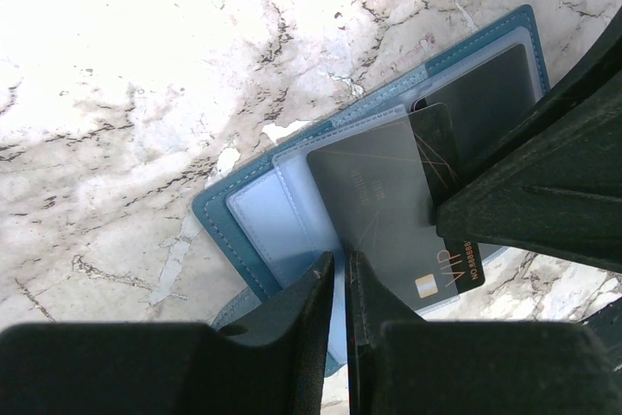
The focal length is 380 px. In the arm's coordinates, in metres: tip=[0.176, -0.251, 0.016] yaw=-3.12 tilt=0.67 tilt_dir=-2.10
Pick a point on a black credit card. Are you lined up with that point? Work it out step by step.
Black credit card: at (385, 175)
Spot straight below the gripper: (331, 250)
Error right in the picture ≈ 0.020 m
Error up in the picture ≈ 0.033 m
Picture right, in the arm's axes = (cos(yaw), sin(yaw)) = (cos(-3.12), sin(-3.12)) = (-1.000, -0.022)
Picture up, in the arm's axes = (-sin(yaw), cos(yaw)) = (0.022, -1.000)
Move = error right × picture right + error up × picture up = 0.020 × (-1.000, -0.022) + 0.033 × (0.022, -1.000) = (-0.019, -0.033) m
Target = tip + move = (0.176, -0.251) + (-0.019, -0.033) = (0.157, -0.284) m
Distance to move = √((-0.019)² + (-0.033)²) = 0.038 m
Lined up (within 0.02 m)? 0.038 ≥ 0.02, so no
